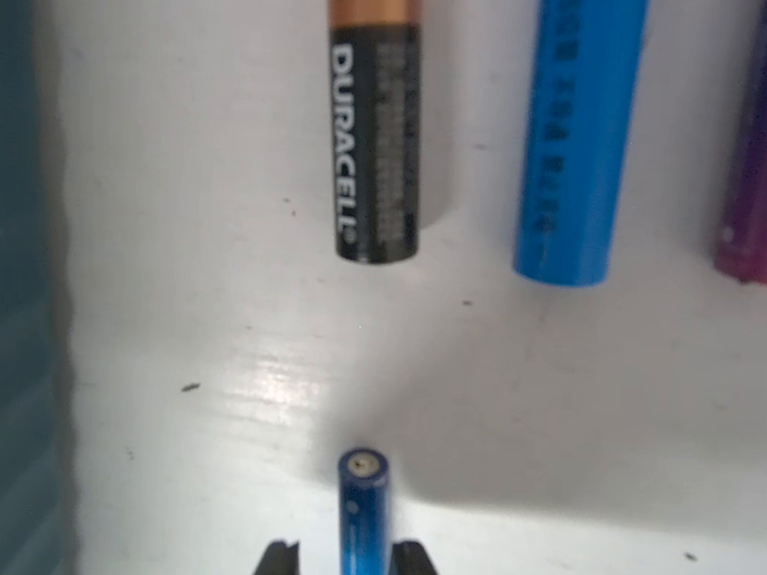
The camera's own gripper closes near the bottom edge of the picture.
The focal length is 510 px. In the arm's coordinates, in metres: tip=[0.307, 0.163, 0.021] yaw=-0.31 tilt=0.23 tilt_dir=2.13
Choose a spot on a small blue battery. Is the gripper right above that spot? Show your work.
Small blue battery: at (362, 553)
Spot straight below the gripper: (333, 571)
Offset right in the picture ≈ 0.005 m
Offset up in the picture ≈ 0.005 m
Picture right, in the arm's axes = (cos(yaw), sin(yaw)) = (cos(-0.31), sin(-0.31)) = (0.952, -0.305)
Picture up, in the arm's axes = (-sin(yaw), cos(yaw)) = (0.305, 0.952)
Move = offset right × picture right + offset up × picture up = 0.005 × (0.952, -0.305) + 0.005 × (0.305, 0.952) = (0.006, 0.003) m
New position = tip + move = (0.307, 0.163) + (0.006, 0.003) = (0.313, 0.166) m
Distance to move = √(0.006² + 0.003²) = 0.007 m
Lined up (within 0.02 m)? 0.007 < 0.02, so yes
